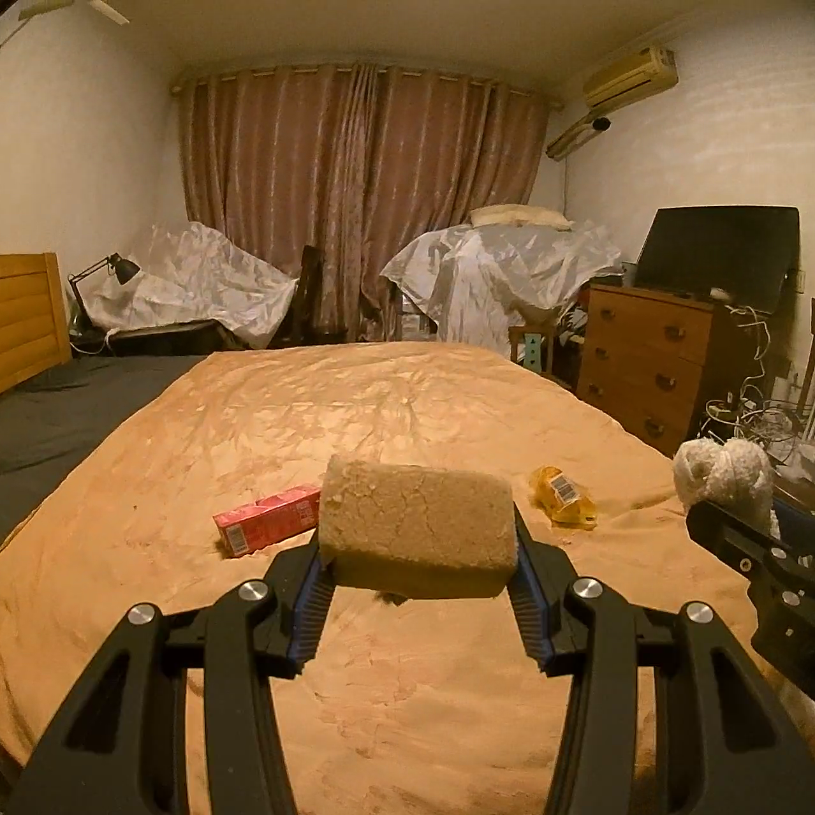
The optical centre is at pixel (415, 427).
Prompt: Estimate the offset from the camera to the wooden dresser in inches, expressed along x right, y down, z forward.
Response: (36.9, -10.2, 52.2)

